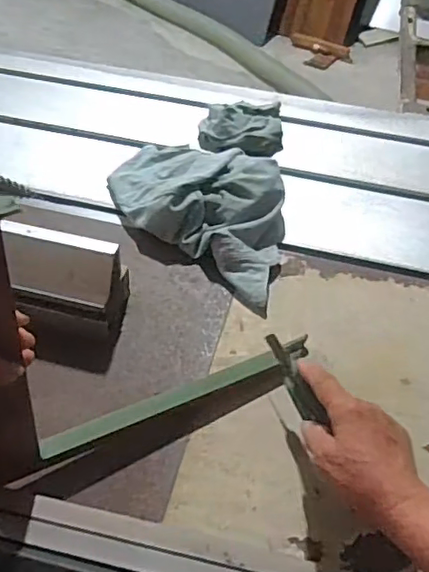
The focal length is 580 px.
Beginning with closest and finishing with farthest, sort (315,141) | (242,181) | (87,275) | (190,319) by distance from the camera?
(87,275)
(190,319)
(242,181)
(315,141)

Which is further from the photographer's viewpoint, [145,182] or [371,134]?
[371,134]

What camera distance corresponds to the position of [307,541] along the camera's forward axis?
0.495 metres

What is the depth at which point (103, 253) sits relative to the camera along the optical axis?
1.880 ft

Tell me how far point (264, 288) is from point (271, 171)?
0.167m

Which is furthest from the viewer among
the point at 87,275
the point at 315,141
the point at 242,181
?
the point at 315,141

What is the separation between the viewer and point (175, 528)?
0.485m

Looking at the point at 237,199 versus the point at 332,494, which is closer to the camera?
the point at 332,494

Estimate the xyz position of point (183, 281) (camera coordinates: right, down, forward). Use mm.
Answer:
(-36, -6, 671)

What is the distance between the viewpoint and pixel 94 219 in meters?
0.745

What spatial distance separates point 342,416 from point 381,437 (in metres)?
0.031

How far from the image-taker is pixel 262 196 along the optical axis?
698mm

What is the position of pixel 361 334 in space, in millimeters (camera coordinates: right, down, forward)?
(161, 52, 642)

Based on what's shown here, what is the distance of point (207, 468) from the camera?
52.9 centimetres

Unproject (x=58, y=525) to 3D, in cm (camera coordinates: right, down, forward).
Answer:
(-12.2, 18.6, 47.7)

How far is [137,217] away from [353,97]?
1.785 metres

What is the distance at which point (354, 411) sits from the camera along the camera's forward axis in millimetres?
452

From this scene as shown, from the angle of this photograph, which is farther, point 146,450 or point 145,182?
point 145,182

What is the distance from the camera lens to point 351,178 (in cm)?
82.7

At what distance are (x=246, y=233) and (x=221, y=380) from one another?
193 mm

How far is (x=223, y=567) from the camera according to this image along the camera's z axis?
45.8 cm

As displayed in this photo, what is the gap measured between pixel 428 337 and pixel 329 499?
223mm

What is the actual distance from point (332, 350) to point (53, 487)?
303 mm
